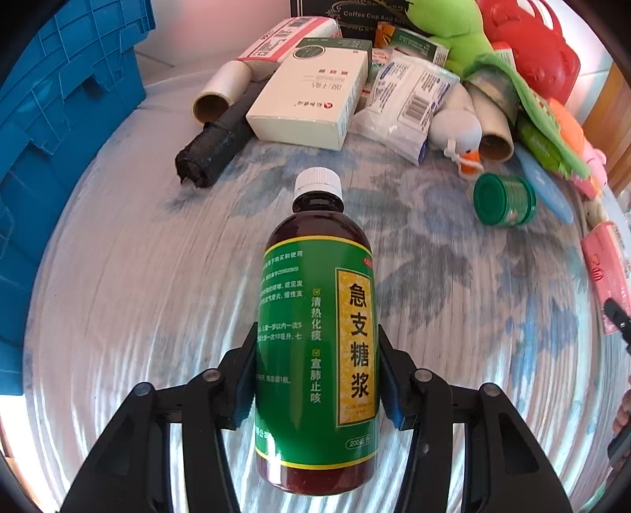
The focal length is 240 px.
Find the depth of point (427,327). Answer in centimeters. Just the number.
12.5
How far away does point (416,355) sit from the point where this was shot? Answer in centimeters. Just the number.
11.9
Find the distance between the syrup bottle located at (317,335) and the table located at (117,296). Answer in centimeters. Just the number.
15.0
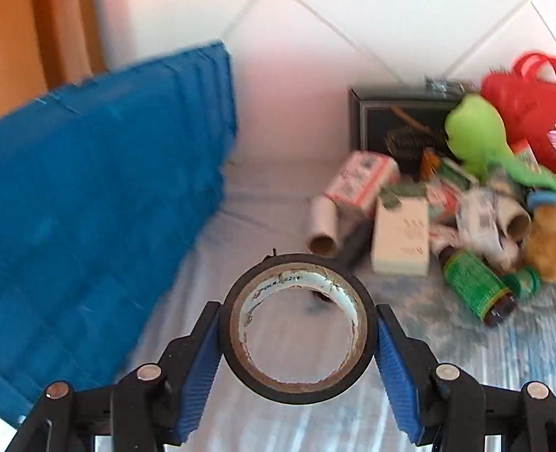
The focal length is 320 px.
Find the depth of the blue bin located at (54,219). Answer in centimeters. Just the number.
20.1
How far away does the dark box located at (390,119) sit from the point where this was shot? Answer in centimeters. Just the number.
53.8
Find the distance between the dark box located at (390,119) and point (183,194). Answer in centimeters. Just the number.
38.3
